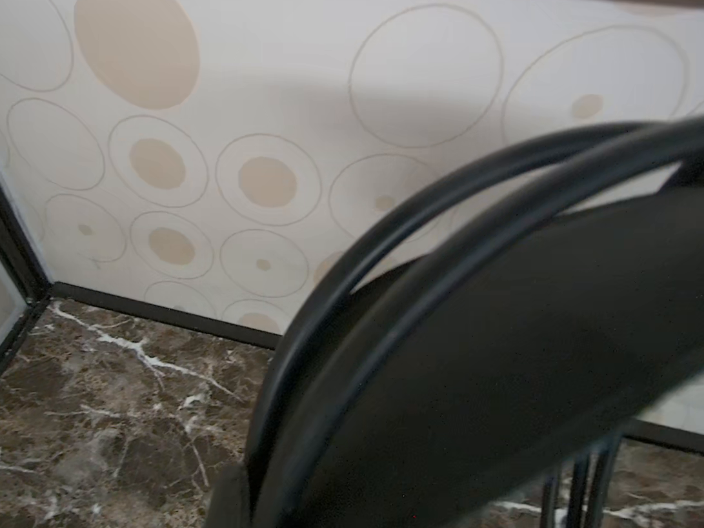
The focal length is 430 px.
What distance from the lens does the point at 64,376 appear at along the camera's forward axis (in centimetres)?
44.9

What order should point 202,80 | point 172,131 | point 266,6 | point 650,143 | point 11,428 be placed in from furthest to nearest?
point 11,428 → point 172,131 → point 202,80 → point 266,6 → point 650,143

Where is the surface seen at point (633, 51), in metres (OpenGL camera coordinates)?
(0.170, 0.126, -0.312)

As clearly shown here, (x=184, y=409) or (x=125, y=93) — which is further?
(x=184, y=409)

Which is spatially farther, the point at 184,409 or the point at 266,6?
the point at 184,409

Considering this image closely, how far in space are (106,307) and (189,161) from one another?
0.843 feet

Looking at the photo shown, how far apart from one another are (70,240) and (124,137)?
192 mm

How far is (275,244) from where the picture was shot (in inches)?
18.18

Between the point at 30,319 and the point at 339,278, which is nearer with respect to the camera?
the point at 339,278

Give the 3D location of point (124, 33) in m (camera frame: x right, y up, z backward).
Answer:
(-0.180, 0.171, -0.307)

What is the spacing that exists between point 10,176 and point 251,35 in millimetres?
335

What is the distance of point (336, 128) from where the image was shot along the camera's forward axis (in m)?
0.362

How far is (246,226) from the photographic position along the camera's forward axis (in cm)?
44.7

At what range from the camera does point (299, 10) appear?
295mm

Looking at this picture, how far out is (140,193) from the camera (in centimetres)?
42.4

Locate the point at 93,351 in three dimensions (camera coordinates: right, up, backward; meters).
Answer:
(-0.312, -0.100, -0.476)

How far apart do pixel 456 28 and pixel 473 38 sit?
0.046ft

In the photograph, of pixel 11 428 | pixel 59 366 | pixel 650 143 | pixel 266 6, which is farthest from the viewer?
pixel 59 366

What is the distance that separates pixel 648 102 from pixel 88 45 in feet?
1.358

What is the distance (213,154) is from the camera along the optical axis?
15.18 inches

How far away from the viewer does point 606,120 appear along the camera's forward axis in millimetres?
347

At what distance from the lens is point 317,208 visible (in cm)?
42.4

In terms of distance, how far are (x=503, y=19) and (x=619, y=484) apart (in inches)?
17.95
